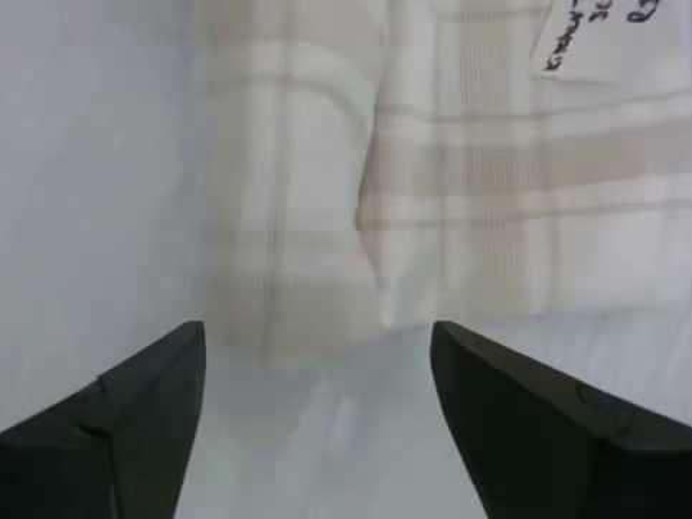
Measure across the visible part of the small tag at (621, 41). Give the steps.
Real size ≈ 5.3 cm
Opposite edges: (539, 41), (682, 41)
Apparent size = 682 − 539 = 143 px
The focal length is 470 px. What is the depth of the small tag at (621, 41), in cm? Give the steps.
Depth = focal length × real size ÷ apparent size = 470 × 5.3 ÷ 143 = 17.4 cm
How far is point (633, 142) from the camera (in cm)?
16.8
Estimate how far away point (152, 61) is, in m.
0.171
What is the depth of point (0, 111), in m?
0.169
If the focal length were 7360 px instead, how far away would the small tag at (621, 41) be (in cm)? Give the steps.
Depth = focal length × real size ÷ apparent size = 7360 × 5.3 ÷ 143 = 272.8 cm
